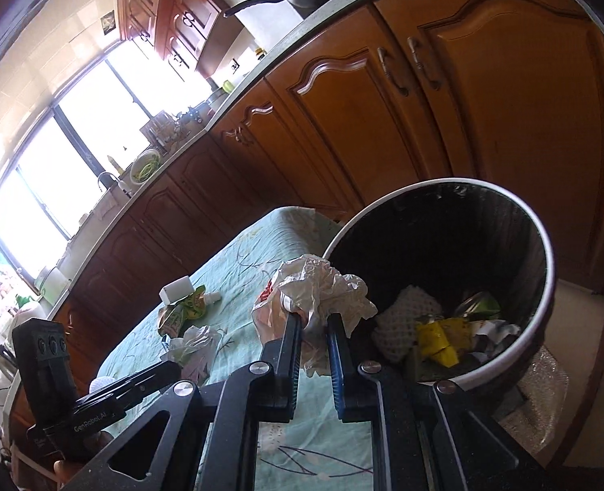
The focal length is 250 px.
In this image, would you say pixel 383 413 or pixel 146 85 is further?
pixel 146 85

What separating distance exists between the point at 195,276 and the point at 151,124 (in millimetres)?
1633

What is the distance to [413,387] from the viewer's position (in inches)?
2.76

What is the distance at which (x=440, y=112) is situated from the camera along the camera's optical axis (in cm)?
37.6

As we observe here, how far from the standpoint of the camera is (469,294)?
0.24 metres

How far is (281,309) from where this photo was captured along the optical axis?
0.12 metres

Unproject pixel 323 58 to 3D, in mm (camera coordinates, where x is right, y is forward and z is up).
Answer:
(44, 454, 430)

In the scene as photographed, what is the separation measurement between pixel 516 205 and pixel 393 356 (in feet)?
0.61

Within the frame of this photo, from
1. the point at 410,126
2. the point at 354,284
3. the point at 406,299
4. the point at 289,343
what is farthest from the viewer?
the point at 410,126

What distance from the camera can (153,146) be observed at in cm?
152.2

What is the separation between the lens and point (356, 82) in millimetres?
455

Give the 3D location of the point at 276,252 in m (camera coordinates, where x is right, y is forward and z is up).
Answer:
(-0.035, 0.347, -0.009)

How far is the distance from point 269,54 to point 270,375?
0.71 metres

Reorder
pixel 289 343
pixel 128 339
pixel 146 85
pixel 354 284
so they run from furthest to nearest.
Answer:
pixel 146 85, pixel 128 339, pixel 354 284, pixel 289 343

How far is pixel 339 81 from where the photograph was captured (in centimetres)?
48.3

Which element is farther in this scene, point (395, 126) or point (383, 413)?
point (395, 126)

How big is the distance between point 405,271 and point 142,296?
63.79 inches

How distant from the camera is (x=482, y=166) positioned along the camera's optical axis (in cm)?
39.2

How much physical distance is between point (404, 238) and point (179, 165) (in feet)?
4.79

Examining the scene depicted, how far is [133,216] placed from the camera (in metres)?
1.25

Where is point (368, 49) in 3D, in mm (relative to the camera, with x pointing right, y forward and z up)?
(125, 359, 383)

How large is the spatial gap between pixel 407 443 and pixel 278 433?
0.16 metres

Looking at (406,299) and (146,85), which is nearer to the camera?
(406,299)
